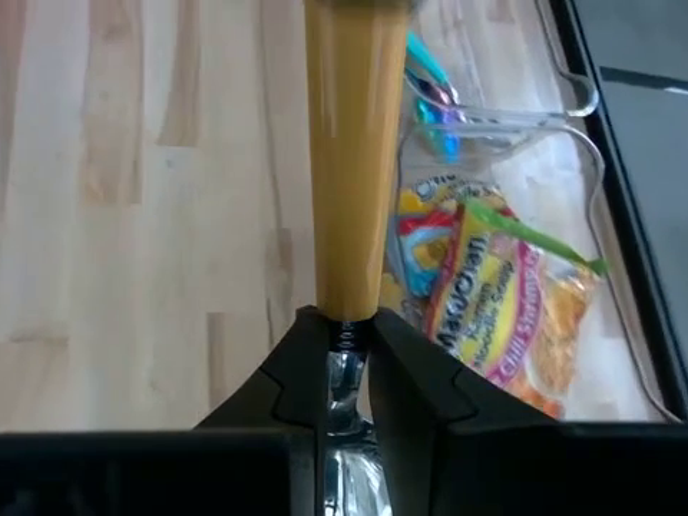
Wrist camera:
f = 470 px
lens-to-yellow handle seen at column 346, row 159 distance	8cm.
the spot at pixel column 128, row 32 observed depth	36cm.
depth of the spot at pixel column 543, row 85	52cm.
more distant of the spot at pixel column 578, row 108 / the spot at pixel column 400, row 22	The spot at pixel column 578, row 108.
